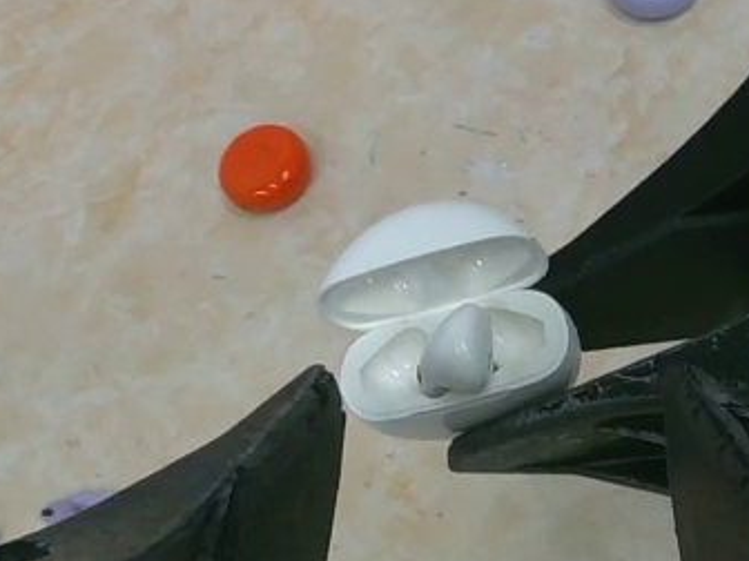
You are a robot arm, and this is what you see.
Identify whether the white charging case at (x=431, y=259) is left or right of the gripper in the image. left
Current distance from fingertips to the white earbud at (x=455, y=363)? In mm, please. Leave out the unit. 17
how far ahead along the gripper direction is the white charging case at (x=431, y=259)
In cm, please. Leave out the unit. 2.8
